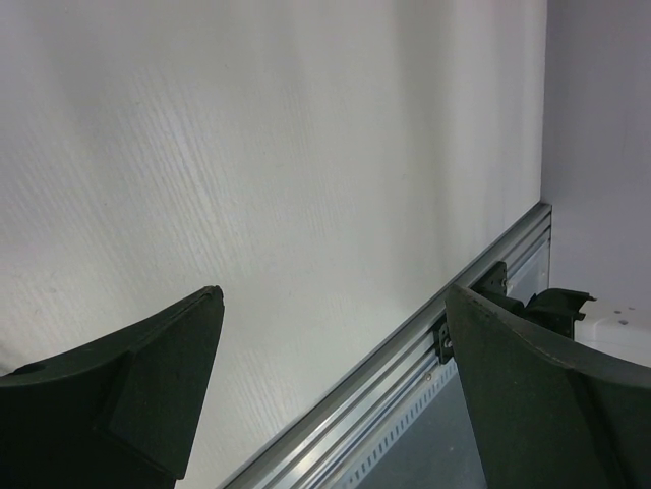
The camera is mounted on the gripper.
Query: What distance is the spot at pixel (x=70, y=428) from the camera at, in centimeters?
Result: roughly 6.5 cm
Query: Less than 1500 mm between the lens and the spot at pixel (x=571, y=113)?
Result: yes
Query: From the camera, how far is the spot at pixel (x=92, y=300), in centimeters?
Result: roughly 23.8 cm
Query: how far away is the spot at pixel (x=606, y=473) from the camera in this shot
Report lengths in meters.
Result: roughly 0.064 m
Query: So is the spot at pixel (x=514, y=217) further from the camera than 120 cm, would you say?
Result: no
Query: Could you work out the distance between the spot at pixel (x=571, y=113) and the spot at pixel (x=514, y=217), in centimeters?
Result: roughly 20.4 cm
